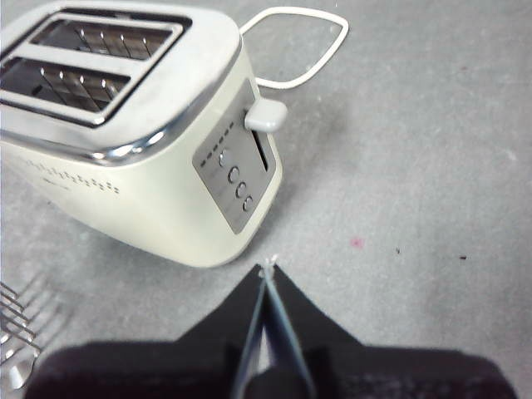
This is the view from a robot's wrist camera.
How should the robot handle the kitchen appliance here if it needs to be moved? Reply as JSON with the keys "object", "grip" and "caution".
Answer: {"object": "toaster", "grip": "hold the body firmly by its sides and keep it upright", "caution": "make sure it is unplugged and cool, keep out of the slots, and do not pull on the cord"}
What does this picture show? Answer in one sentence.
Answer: A cream-coloured two-slot toaster with a silver top sits on a grey surface, with a white cord behind it, some metal wires at the left edge and a dark gripper at the bottom.
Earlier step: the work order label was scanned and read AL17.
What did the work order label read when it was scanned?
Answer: The work order label read AL17.
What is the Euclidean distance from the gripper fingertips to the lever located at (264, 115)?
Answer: 17.1 centimeters
